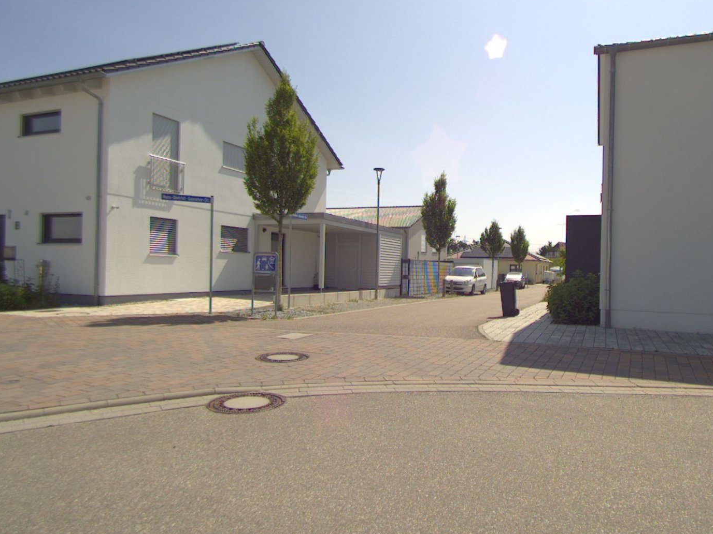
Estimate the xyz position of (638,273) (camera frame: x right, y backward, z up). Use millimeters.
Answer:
(6159, -10585, -137)

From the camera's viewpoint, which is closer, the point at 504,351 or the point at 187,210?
the point at 504,351

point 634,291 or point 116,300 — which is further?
point 116,300

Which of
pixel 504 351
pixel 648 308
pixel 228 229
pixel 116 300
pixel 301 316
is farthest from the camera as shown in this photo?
pixel 228 229

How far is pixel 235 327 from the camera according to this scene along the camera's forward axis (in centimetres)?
1027

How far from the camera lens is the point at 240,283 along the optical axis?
19876 millimetres

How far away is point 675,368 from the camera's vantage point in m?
6.49

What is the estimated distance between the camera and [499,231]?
4088 centimetres

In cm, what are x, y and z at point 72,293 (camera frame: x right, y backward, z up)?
(-802, -1546, -71)

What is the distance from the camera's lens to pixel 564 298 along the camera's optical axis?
11.6 metres

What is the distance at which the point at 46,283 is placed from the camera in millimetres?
15564

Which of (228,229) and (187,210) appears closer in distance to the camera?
(187,210)

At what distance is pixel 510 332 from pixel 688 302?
166 inches

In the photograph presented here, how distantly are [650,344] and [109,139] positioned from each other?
14.3 metres

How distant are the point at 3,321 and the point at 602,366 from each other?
11052 millimetres

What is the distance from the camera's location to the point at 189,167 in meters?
17.5

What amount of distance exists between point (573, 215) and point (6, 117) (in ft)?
57.0

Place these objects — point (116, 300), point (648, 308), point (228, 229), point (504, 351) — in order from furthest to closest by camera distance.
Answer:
1. point (228, 229)
2. point (116, 300)
3. point (648, 308)
4. point (504, 351)

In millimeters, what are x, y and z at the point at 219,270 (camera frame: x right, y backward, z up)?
(-4842, -18866, -129)

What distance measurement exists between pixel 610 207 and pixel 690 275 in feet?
6.99

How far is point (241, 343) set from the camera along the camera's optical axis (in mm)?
8497

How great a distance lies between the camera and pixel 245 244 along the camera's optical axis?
20111mm

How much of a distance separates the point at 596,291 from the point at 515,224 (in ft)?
147
